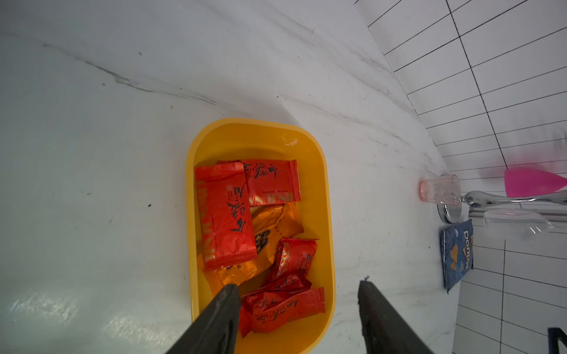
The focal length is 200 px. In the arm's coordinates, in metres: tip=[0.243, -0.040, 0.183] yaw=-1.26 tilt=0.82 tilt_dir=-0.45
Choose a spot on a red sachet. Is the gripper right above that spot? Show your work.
Red sachet: at (229, 242)
Spot straight below the gripper: (207, 238)
Error right in the image ≈ 0.020 m
Error up in the image ≈ -0.005 m
Image right, in the arm's axes = (cos(yaw), sin(yaw)) = (cos(-1.26), sin(-1.26)) = (0.306, -0.952)
Image up, in the arm's axes = (-sin(yaw), cos(yaw)) = (0.952, 0.306)
Move = error right × image right + error up × image up = 0.020 × (0.306, -0.952) + (-0.005) × (0.952, 0.306) = (0.001, -0.021) m
Target = tip + move = (0.243, -0.040) + (0.001, -0.021) = (0.244, -0.061) m
Distance to move = √(0.001² + (-0.021)²) = 0.021 m
Lined up (within 0.02 m)? 0.021 ≥ 0.02, so no
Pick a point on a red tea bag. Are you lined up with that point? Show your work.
Red tea bag: at (306, 304)
Spot straight below the gripper: (207, 238)
Error right in the image ≈ 0.105 m
Error up in the image ≈ -0.079 m
Image right, in the arm's axes = (cos(yaw), sin(yaw)) = (cos(-1.26), sin(-1.26)) = (0.306, -0.952)
Image up, in the arm's axes = (-sin(yaw), cos(yaw)) = (0.952, 0.306)
Move = error right × image right + error up × image up = 0.105 × (0.306, -0.952) + (-0.079) × (0.952, 0.306) = (-0.043, -0.124) m
Target = tip + move = (0.243, -0.040) + (-0.043, -0.124) = (0.200, -0.164) m
Distance to move = √((-0.043)² + (-0.124)²) = 0.131 m
Lined up (within 0.02 m)? 0.131 ≥ 0.02, so no
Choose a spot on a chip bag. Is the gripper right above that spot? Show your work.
Chip bag: at (276, 221)
Spot straight below the gripper: (207, 238)
Error right in the image ≈ 0.087 m
Error up in the image ≈ 0.009 m
Image right, in the arm's axes = (cos(yaw), sin(yaw)) = (cos(-1.26), sin(-1.26)) = (0.306, -0.952)
Image up, in the arm's axes = (-sin(yaw), cos(yaw)) = (0.952, 0.306)
Move = error right × image right + error up × image up = 0.087 × (0.306, -0.952) + 0.009 × (0.952, 0.306) = (0.035, -0.080) m
Target = tip + move = (0.243, -0.040) + (0.035, -0.080) = (0.278, -0.120) m
Distance to move = √(0.035² + (-0.080)²) = 0.087 m
Lined up (within 0.02 m)? 0.087 ≥ 0.02, so no
